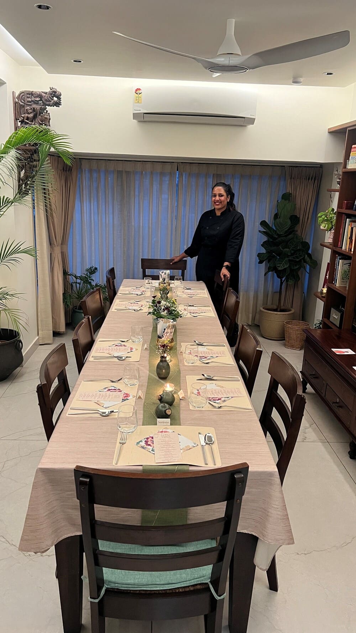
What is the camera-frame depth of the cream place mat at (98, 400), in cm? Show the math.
Opposite edges: (72, 400), (136, 397)
True size across the view ≈ 28.4 cm
Size in pixels = √((136 - 72)² + (400 - 397)²) = 64 px
Focal length ≈ 470 px
Depth = focal length · true size / size in pixels = 470 · 28.4 / 64 = 208.6 cm
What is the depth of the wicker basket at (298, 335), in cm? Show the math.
Opposite edges: (296, 320), (296, 350)
True size across the view ≈ 32.8 cm
Size in pixels = 350 - 320 = 30 px
Depth = focal length · true size / size in pixels = 470 · 32.8 / 30 = 513.9 cm
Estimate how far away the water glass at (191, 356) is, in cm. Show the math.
Opposite edges: (189, 344), (189, 365)
True size across the view ≈ 11.6 cm
Size in pixels = 365 - 344 = 21 px
Depth = focal length · true size / size in pixels = 470 · 11.6 / 21 = 259.6 cm
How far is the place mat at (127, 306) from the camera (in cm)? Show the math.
Opposite edges: (112, 306), (148, 307)
True size across the view ≈ 27.6 cm
Size in pixels = √((148 - 112)² + (307 - 306)²) = 36 px
Depth = focal length · true size / size in pixels = 470 · 27.6 / 36 = 360.3 cm
